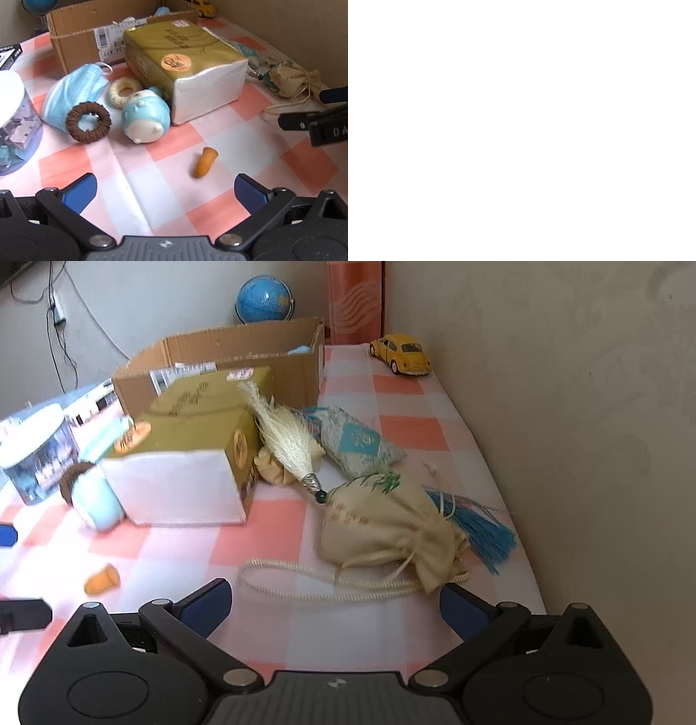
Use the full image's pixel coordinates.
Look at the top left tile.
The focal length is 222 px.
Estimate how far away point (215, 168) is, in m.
0.198
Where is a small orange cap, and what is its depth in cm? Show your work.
Pixel: (206, 158)
Edge pixels: (195, 178), (213, 148)
Span in the image = √((213 - 195)² + (178 - 148)²) = 35 px
Physical span ≈ 3.1 cm
Depth = focal length · physical span / span in the image = 222 · 3.1 / 35 = 19.7 cm
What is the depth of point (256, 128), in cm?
22.9
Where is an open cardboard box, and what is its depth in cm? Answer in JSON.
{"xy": [79, 22], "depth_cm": 35.5}
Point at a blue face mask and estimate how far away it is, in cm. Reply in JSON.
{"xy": [76, 92], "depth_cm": 22.4}
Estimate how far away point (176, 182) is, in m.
0.188
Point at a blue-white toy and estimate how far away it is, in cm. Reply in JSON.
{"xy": [145, 120], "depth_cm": 18.9}
